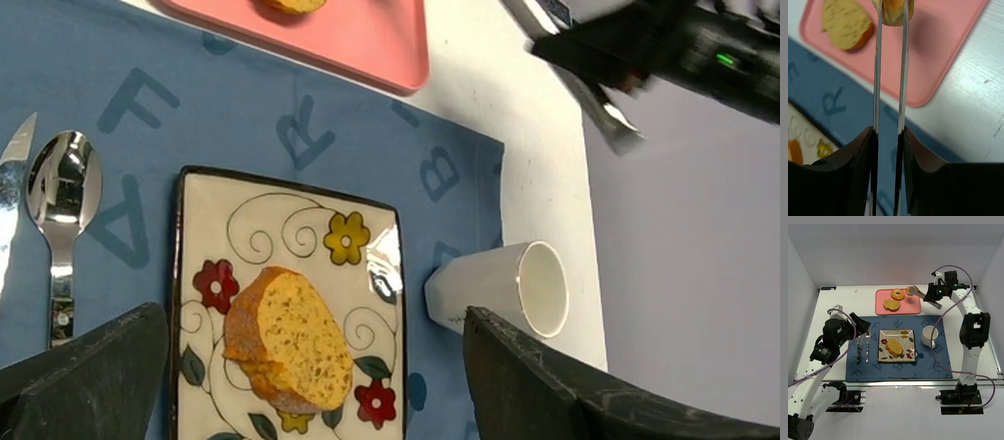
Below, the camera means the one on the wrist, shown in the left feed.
Relative to the gripper, is the plate @ (369,335) on the left? Return a boolean.
=> False
Depth estimate for the plate @ (369,335), please. Use a full sentence.
=> From the viewpoint of this photo, the plate @ (369,335) is 45.9 centimeters away.
